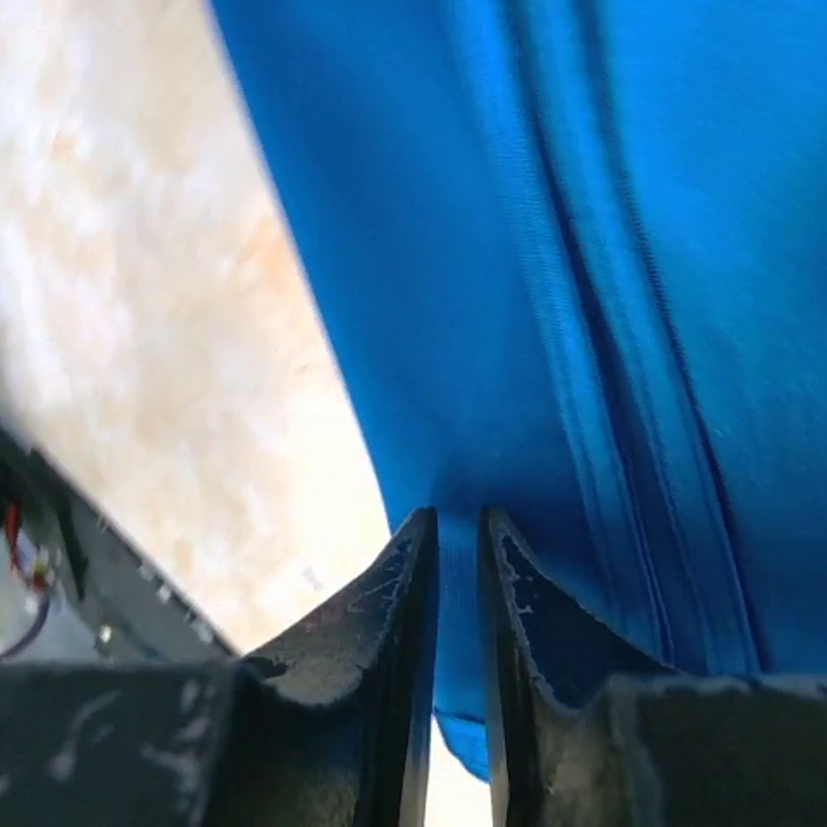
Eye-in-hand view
Question: Looking at this frame, how far are the fingertips from the cloth located at (755, 259)? Answer in centimetres.
Answer: ~7.8 cm

